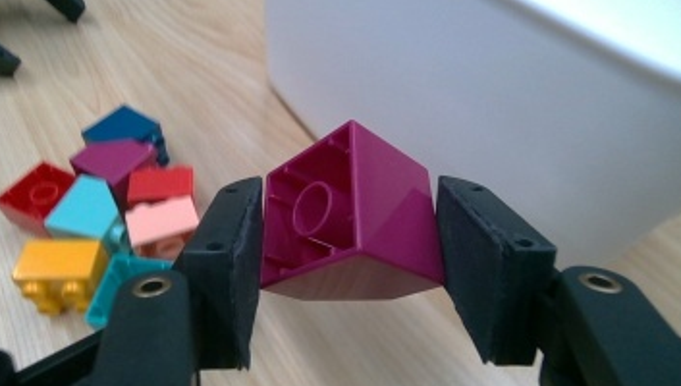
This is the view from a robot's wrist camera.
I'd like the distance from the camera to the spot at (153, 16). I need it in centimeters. Maybe 35.7 centimeters.
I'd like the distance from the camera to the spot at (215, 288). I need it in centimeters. Maybe 6.8 centimeters.
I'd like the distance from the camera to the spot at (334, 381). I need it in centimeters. Maybe 19.0 centimeters.
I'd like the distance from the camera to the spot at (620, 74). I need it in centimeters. Maybe 11.3 centimeters.
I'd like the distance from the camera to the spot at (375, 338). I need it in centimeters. Maybe 20.6 centimeters.
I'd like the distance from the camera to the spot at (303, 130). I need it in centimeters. Maybe 29.1 centimeters.
